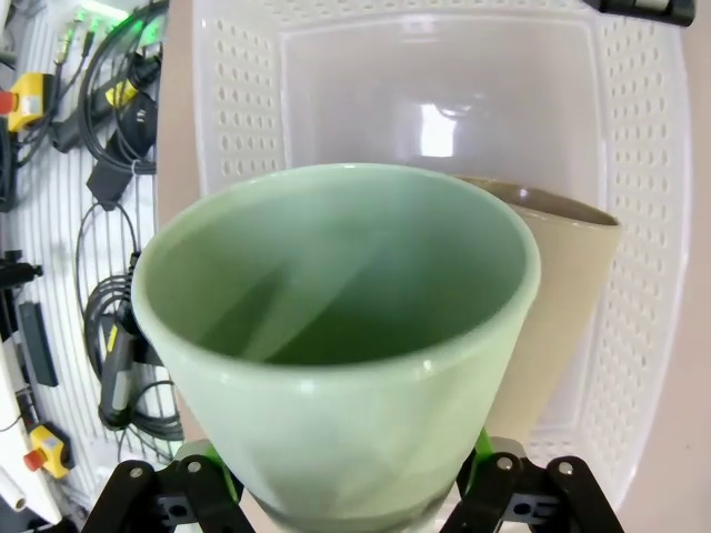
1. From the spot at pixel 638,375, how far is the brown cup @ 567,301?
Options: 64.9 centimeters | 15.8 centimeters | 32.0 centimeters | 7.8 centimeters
7.8 centimeters
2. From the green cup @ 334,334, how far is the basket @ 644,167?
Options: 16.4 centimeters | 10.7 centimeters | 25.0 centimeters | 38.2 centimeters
16.4 centimeters
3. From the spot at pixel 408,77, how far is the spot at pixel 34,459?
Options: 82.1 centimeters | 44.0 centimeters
82.1 centimeters
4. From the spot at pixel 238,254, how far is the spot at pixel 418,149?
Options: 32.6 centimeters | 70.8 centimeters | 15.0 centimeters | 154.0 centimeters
15.0 centimeters
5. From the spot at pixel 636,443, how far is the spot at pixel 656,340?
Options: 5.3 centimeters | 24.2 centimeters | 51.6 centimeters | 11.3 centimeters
5.3 centimeters
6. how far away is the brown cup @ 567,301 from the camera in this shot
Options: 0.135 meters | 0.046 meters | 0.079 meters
0.135 meters
